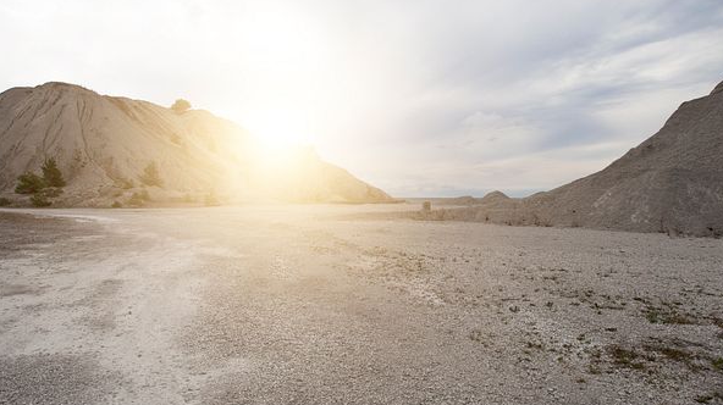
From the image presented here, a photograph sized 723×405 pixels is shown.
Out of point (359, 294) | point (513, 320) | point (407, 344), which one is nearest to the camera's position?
point (407, 344)

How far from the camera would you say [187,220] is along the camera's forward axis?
126ft

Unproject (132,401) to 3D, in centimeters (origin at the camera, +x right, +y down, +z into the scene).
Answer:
(-410, 358, 635)

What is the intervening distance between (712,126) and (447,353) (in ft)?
147

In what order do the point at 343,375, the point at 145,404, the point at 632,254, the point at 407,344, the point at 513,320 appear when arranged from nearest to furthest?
the point at 145,404 → the point at 343,375 → the point at 407,344 → the point at 513,320 → the point at 632,254

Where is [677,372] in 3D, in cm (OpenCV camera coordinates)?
(666, 361, 780)

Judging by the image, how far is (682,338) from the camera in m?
9.57

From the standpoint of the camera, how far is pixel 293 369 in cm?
767

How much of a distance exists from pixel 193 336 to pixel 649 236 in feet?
103

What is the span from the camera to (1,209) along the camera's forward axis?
49.5 metres

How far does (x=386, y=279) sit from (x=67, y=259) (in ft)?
51.7

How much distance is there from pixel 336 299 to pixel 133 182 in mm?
80292

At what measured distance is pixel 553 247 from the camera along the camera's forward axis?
23285 mm

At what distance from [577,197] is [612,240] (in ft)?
48.0

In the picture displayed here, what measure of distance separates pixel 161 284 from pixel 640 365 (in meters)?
14.9

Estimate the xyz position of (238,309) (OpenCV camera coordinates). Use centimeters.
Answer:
(-386, 336, 1127)

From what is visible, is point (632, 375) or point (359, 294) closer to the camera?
point (632, 375)

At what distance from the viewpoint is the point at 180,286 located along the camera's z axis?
537 inches

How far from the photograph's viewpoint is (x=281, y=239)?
25166 millimetres

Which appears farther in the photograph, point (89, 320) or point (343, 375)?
point (89, 320)

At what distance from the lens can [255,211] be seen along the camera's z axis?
55.3m

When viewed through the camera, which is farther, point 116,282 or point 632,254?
point 632,254

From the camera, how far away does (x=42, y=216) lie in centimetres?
3909
